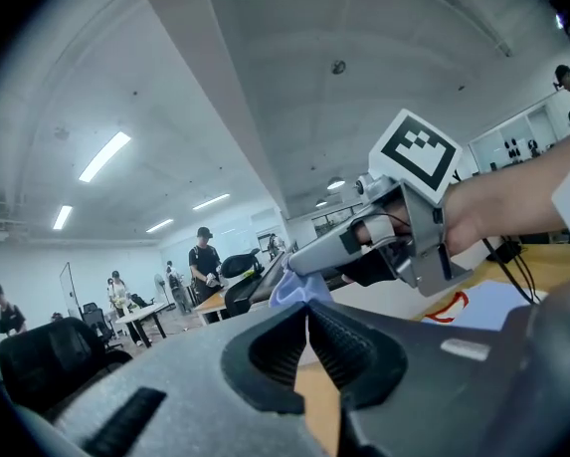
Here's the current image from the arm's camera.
Could you work out the distance between pixel x=301, y=253 and pixel x=371, y=106 (feet)? Answer in JSON.
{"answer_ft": 14.6}

Checking: how far is pixel x=339, y=121 from my camera right now (feet)? Answer in JSON.
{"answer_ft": 10.5}

Can you tell me whether pixel x=383, y=168 or pixel x=371, y=106 is closer to the camera? Answer in JSON.
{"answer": "pixel x=383, y=168"}

